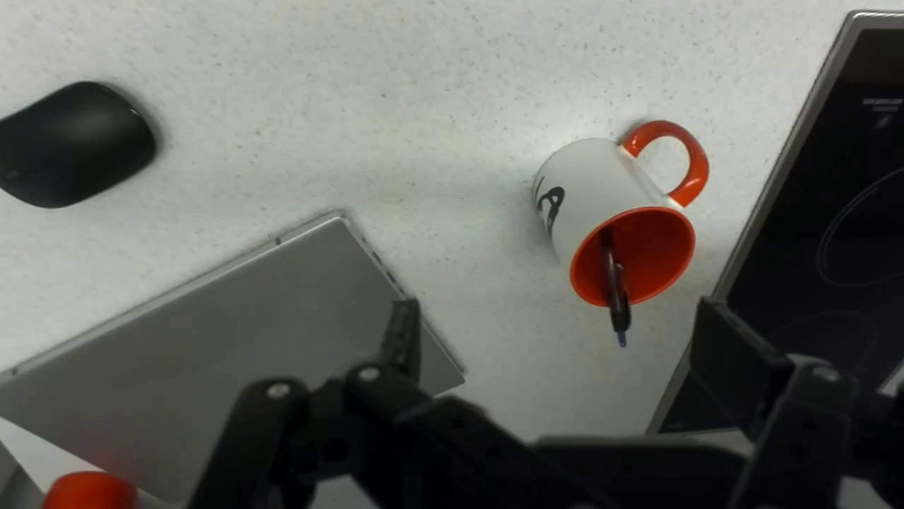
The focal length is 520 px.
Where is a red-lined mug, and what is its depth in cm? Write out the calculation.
Position in the image: (597, 193)
Edge pixels: (553, 245), (707, 178)
Size in the image = √((707 − 553)² + (245 − 178)²) = 168 px
Physical size ≈ 10.4 cm
Depth = focal length × physical size ÷ size in the image = 520 × 10.4 ÷ 168 = 32.2 cm
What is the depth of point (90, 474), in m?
0.538
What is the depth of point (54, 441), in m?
0.490
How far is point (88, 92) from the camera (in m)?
0.311
